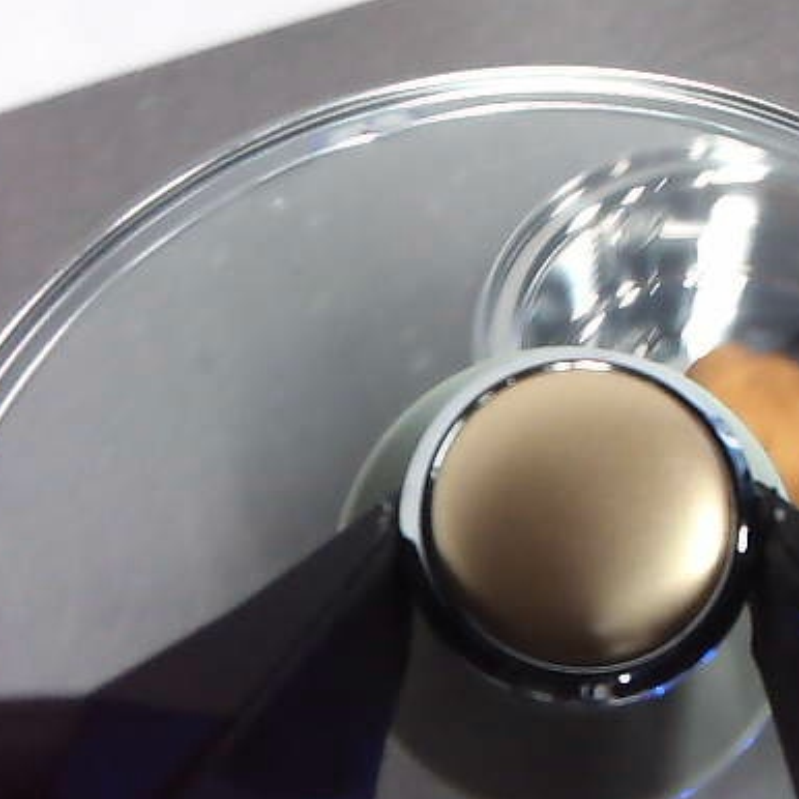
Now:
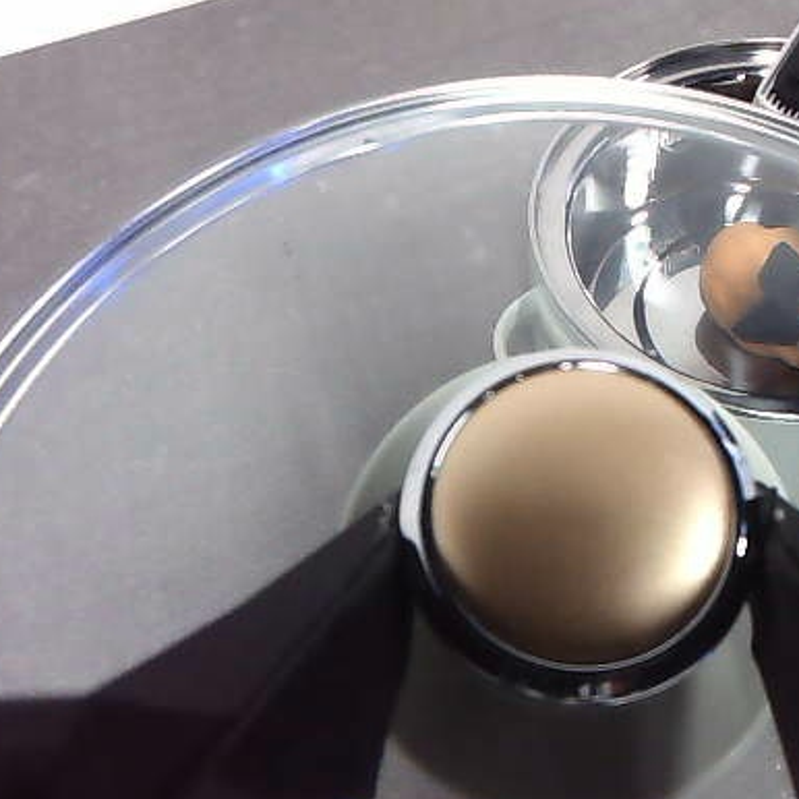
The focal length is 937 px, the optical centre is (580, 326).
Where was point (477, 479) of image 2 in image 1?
moved
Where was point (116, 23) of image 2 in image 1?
[7, 109]
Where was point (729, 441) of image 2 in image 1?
moved
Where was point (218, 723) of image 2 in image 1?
on the gripper
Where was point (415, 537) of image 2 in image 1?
on the gripper
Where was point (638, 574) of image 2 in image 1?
moved
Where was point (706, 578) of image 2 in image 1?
moved
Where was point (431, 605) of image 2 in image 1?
on the gripper
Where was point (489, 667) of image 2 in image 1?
on the gripper
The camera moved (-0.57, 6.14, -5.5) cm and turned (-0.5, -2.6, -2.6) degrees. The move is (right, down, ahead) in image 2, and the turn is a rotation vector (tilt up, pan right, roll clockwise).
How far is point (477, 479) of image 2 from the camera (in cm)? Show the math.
Match in image 1: it moved, so can't triangulate
Estimated depth ~ 11.2 cm
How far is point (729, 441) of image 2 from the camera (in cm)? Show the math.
Match in image 1: it moved, so can't triangulate
Estimated depth ~ 11.7 cm
